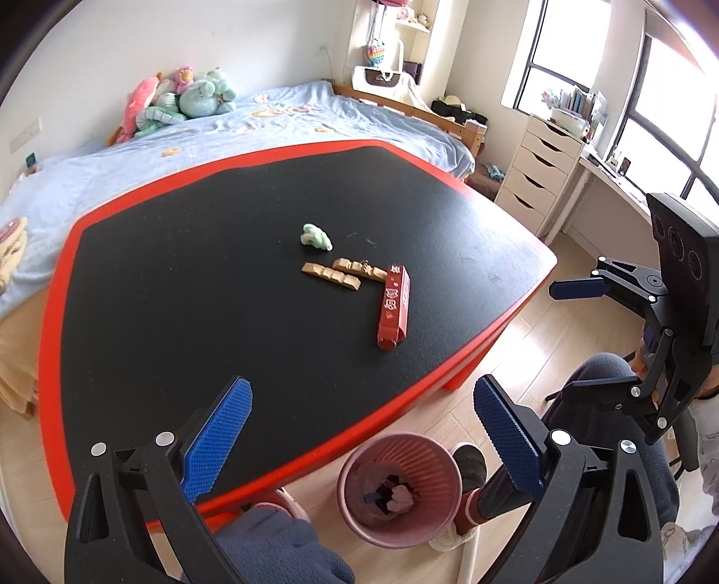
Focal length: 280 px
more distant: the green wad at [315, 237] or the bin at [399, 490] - The bin
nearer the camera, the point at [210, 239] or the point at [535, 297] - The point at [210, 239]
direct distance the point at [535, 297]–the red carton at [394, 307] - 109.2 centimeters
